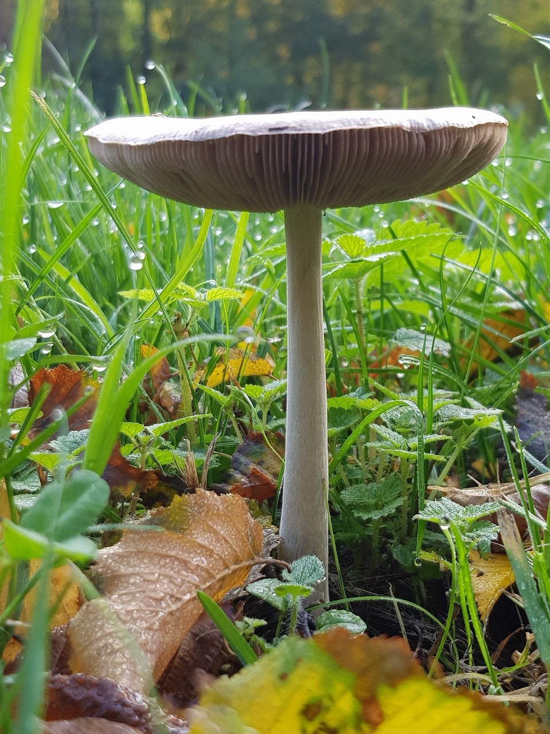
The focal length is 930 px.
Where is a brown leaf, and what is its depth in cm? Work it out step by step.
Position in the image: (172, 573)
Endpoints: (79, 664), (243, 501)
Apparent span = √((243 − 79)² + (664 − 501)²) = 231 px
Physical span ≈ 5.9 cm
Distance = focal length × physical span ÷ apparent span = 930 × 5.9 ÷ 231 = 23.8 cm
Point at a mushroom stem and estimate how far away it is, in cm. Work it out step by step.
Position in the image: (306, 397)
Endpoints: (303, 206), (309, 600)
Apparent span = √((309 − 303)² + (600 − 206)²) = 394 px
Physical span ≈ 11.9 cm
Distance = focal length × physical span ÷ apparent span = 930 × 11.9 ÷ 394 = 28.1 cm
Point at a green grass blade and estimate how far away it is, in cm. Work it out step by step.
Position in the image: (228, 629)
Endpoints: (199, 591), (252, 662)
Apparent span = √((252 − 199)² + (662 − 591)²) = 89 px
Physical span ≈ 2.0 cm
Distance = focal length × physical span ÷ apparent span = 930 × 2.0 ÷ 89 = 20.9 cm
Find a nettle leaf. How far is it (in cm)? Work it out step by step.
Position in the image: (464, 520)
Endpoints: (425, 505), (498, 534)
Apparent span = √((498 − 425)² + (534 − 505)²) = 79 px
Physical span ≈ 2.0 cm
Distance = focal length × physical span ÷ apparent span = 930 × 2.0 ÷ 79 = 23.5 cm
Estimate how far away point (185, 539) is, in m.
0.241
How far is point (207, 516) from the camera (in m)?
0.245
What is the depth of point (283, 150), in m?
0.244
